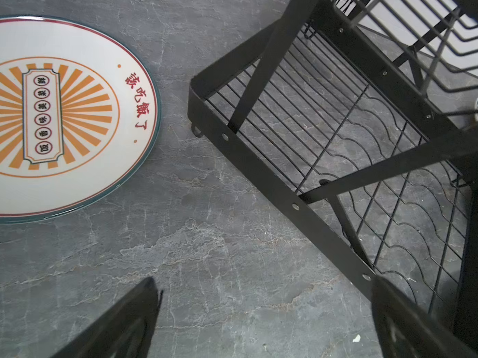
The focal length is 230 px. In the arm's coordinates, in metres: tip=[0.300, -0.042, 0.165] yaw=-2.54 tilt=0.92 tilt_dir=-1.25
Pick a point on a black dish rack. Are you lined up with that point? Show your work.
Black dish rack: at (349, 133)
Going straight down, the gripper lands at: (209, 273)
Gap right in the picture ≈ 0.184 m
Gap up in the picture ≈ 0.171 m
Picture right, in the arm's axes = (cos(yaw), sin(yaw)) = (cos(-2.54), sin(-2.54)) = (-0.824, -0.566)
Picture up, in the arm's axes = (-sin(yaw), cos(yaw)) = (0.566, -0.824)
Move = gap right * picture right + gap up * picture up = 0.184 * (-0.824, -0.566) + 0.171 * (0.566, -0.824) = (-0.055, -0.245) m
New position = tip + move = (0.300, -0.042) + (-0.055, -0.245) = (0.245, -0.287) m
Distance to move = sqrt((-0.055)^2 + (-0.245)^2) = 0.251 m
Lined up (within 0.02 m)? 0.251 >= 0.02, so no
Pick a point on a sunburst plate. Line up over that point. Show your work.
Sunburst plate: at (43, 118)
Going straight down, the gripper lands at: (209, 273)
Gap right in the picture ≈ -0.173 m
Gap up in the picture ≈ 0.133 m
Picture right, in the arm's axes = (cos(yaw), sin(yaw)) = (cos(-2.54), sin(-2.54)) = (-0.824, -0.566)
Picture up, in the arm's axes = (-sin(yaw), cos(yaw)) = (0.566, -0.824)
Move = gap right * picture right + gap up * picture up = -0.173 * (-0.824, -0.566) + 0.133 * (0.566, -0.824) = (0.218, -0.012) m
New position = tip + move = (0.300, -0.042) + (0.218, -0.012) = (0.518, -0.054) m
Distance to move = sqrt(0.218^2 + (-0.012)^2) = 0.218 m
Already lined up (within 0.02 m)? 0.218 >= 0.02, so no
